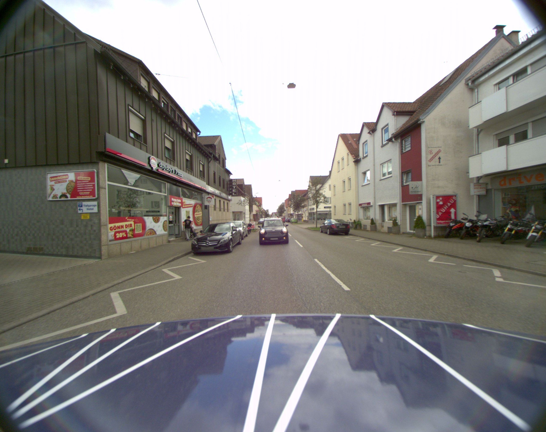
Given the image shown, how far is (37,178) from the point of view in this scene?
24.1 ft

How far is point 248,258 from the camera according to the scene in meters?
8.12

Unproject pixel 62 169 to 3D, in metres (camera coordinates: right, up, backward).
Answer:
(-7.95, 1.84, -7.20)

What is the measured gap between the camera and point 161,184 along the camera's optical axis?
11499 mm

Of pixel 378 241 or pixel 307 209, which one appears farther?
pixel 307 209

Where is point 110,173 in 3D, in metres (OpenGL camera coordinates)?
(-7.97, 2.16, -9.36)

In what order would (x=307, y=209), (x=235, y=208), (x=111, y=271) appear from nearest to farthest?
(x=111, y=271) < (x=235, y=208) < (x=307, y=209)

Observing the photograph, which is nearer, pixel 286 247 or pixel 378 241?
pixel 286 247

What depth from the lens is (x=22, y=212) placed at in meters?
7.46

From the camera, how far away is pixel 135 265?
23.4 feet

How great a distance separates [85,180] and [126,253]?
3275mm

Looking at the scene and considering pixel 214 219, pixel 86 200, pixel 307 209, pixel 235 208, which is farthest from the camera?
pixel 307 209

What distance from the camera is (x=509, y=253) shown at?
749 cm

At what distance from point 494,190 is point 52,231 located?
20.8 m

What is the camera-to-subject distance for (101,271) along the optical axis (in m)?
6.31

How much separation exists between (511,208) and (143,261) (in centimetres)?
1831

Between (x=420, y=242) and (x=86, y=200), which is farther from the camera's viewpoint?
(x=420, y=242)

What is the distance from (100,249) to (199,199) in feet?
35.9

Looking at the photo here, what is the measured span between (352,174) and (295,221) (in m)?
30.4

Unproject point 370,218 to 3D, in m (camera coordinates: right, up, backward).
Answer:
(9.67, -0.05, -19.21)

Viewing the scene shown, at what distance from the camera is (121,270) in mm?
6473

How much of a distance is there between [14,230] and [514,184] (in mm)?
22371

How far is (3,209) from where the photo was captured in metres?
7.53
